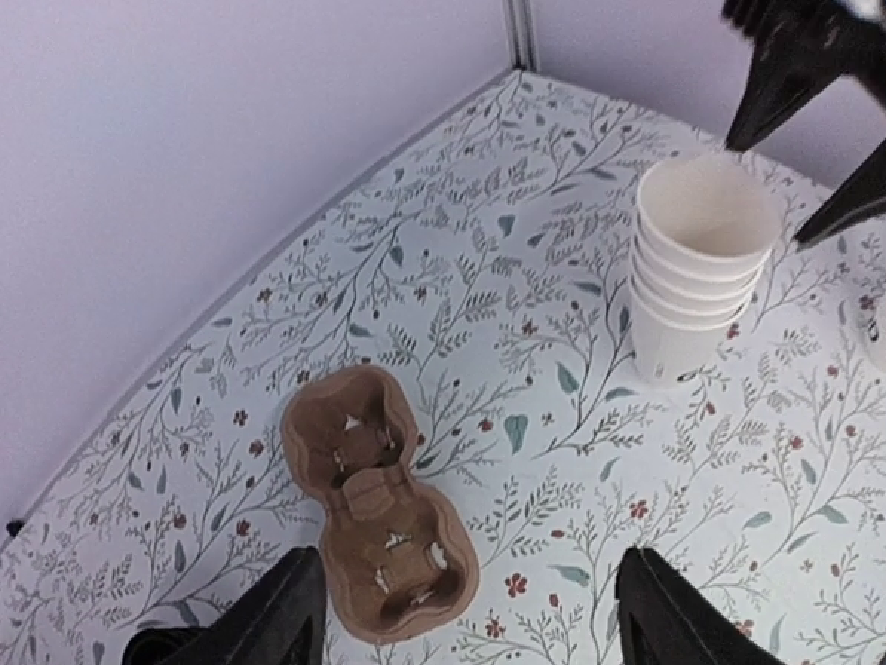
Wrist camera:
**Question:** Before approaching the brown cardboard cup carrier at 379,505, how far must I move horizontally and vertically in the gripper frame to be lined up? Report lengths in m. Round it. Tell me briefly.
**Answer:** The gripper should go 0.06 m left and 0.17 m down.

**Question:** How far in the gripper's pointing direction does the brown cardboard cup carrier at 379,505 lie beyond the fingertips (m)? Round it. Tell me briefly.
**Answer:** Still 0.18 m.

